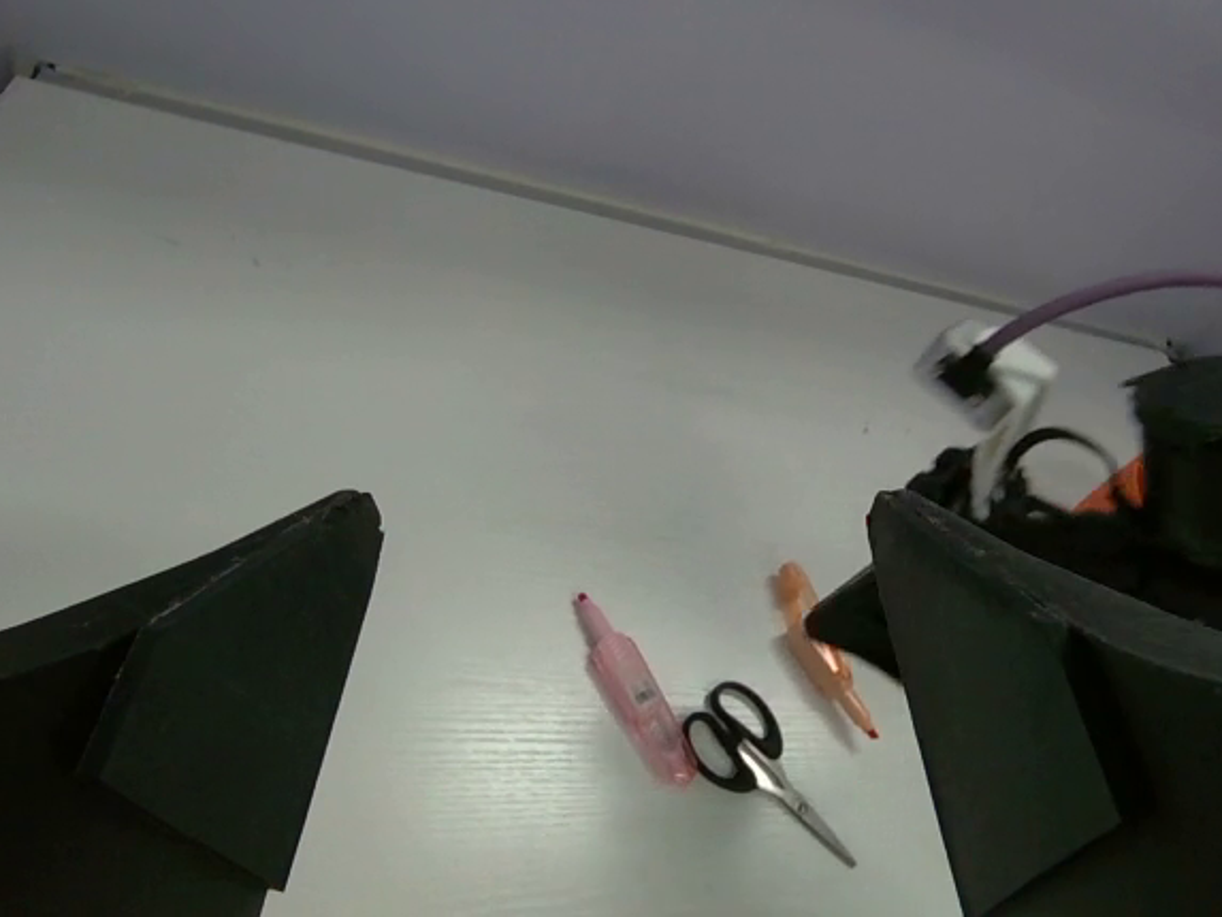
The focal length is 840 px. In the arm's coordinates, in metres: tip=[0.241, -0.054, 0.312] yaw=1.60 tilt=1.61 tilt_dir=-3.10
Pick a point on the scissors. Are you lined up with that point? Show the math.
Scissors: at (756, 751)
Where the gripper would land, going straight down: (406, 886)
Error right in the image ≈ 0.177 m
Error up in the image ≈ 0.080 m
Image right, in the arm's axes = (cos(yaw), sin(yaw)) = (cos(1.60), sin(1.60)) = (-0.029, 1.000)
Image up, in the arm's axes = (-sin(yaw), cos(yaw)) = (-1.000, -0.029)
Move = error right × image right + error up × image up = 0.177 × (-0.029, 1.000) + 0.080 × (-1.000, -0.029) = (-0.085, 0.175) m
Goal = tip + move = (0.241, -0.054) + (-0.085, 0.175) = (0.156, 0.121) m
Distance to move = √((-0.085)² + 0.175²) = 0.195 m
Lined up (within 0.02 m)? 0.195 ≥ 0.02, so no
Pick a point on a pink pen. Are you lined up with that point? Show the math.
Pink pen: at (617, 666)
Where the gripper would land, going straight down: (406, 886)
Error right in the image ≈ 0.092 m
Error up in the image ≈ 0.113 m
Image right, in the arm's axes = (cos(yaw), sin(yaw)) = (cos(1.60), sin(1.60)) = (-0.029, 1.000)
Image up, in the arm's axes = (-sin(yaw), cos(yaw)) = (-1.000, -0.029)
Move = error right × image right + error up × image up = 0.092 × (-0.029, 1.000) + 0.113 × (-1.000, -0.029) = (-0.116, 0.089) m
Goal = tip + move = (0.241, -0.054) + (-0.116, 0.089) = (0.125, 0.035) m
Distance to move = √((-0.116)² + 0.089²) = 0.146 m
Lined up (within 0.02 m)? 0.146 ≥ 0.02, so no
